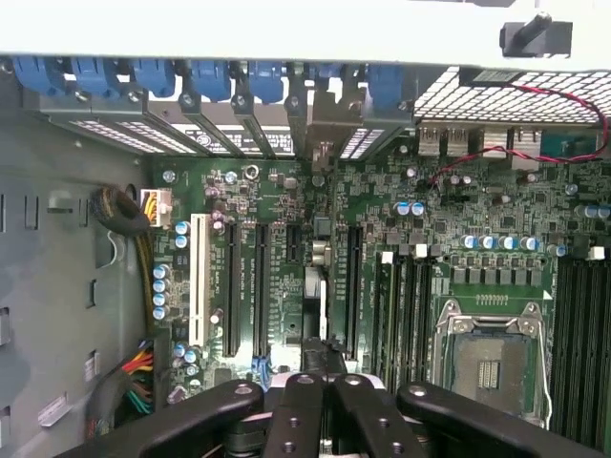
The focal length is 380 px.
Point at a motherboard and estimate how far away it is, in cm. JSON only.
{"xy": [425, 271], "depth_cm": 25.0}
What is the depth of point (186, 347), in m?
0.25
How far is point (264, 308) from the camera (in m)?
0.26
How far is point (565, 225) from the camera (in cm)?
25.2
